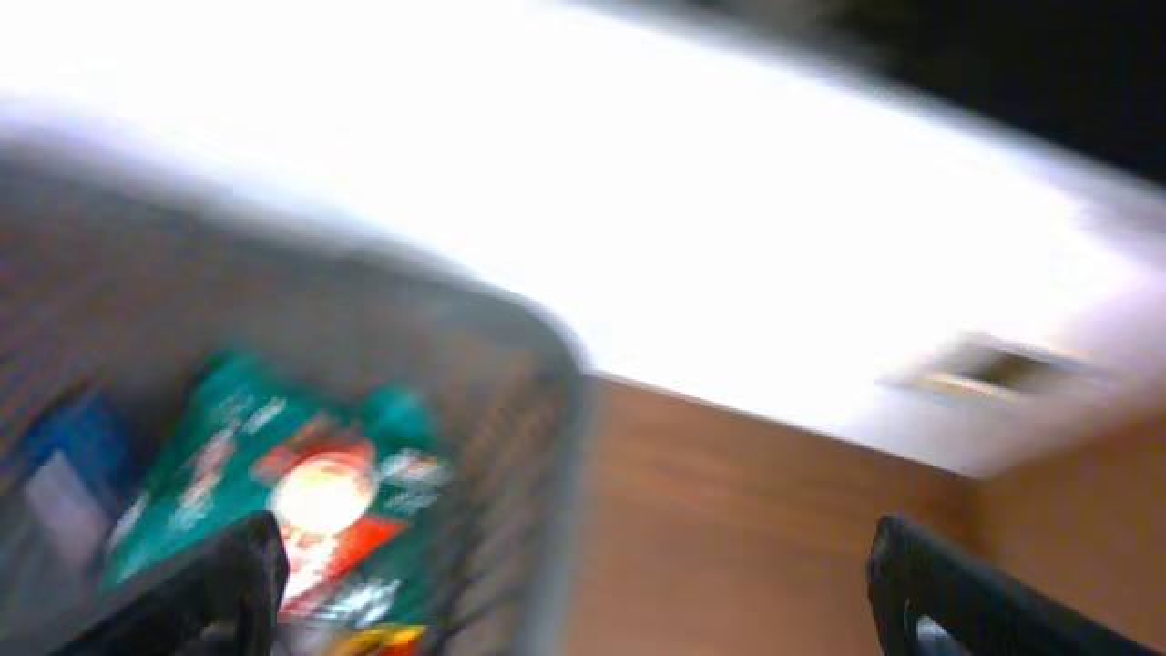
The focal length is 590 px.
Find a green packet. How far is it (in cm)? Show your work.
Pixel: (288, 454)
Edge pixels: (153, 465), (425, 517)
Apparent size = sqrt((425 - 153)**2 + (517 - 465)**2) = 277 px
Real size ~ 19.5 cm
Distance from the camera = focal length * real size / apparent size = 590 * 19.5 / 277 = 41.5 cm
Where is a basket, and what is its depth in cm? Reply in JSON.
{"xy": [143, 285], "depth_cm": 42.1}
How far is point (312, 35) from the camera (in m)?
0.439
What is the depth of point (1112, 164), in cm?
45.2
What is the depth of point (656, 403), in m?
0.716
